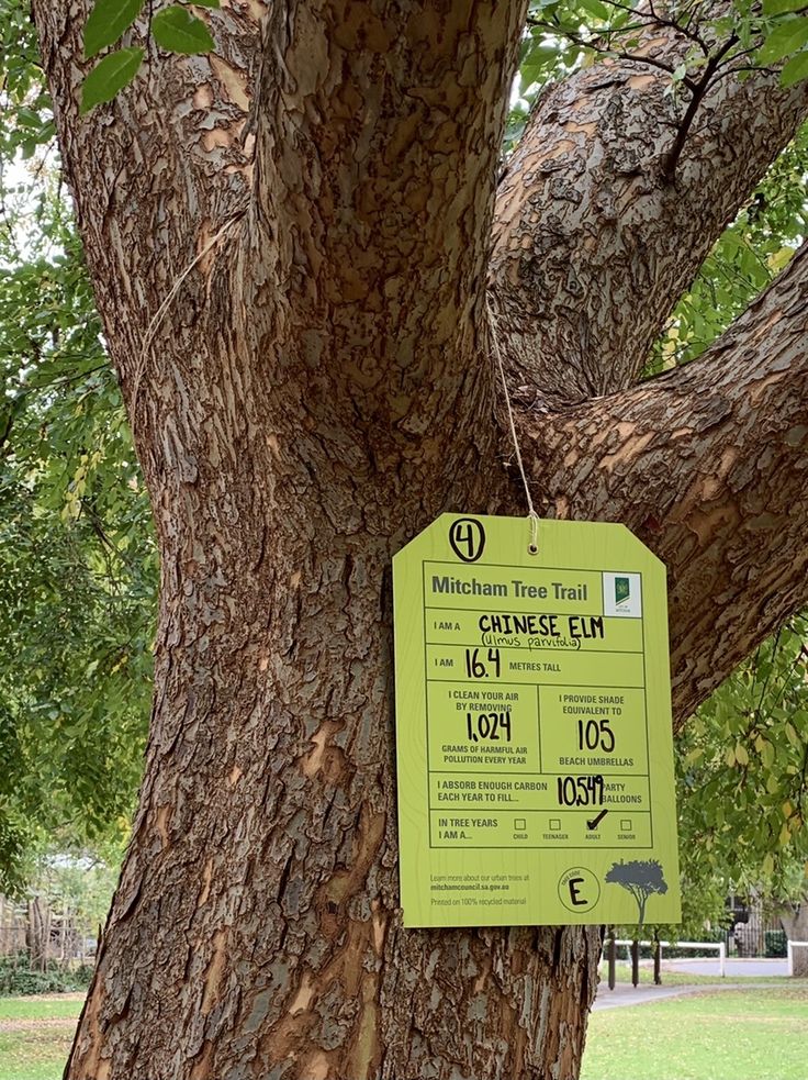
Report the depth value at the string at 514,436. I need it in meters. about 2.01 m
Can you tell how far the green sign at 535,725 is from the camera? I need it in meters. about 1.93 m
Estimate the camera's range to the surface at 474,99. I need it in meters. about 1.68 m
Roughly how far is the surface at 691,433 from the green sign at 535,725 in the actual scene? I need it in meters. about 0.38 m
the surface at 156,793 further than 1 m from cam yes
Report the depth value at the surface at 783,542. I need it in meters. about 2.00 m
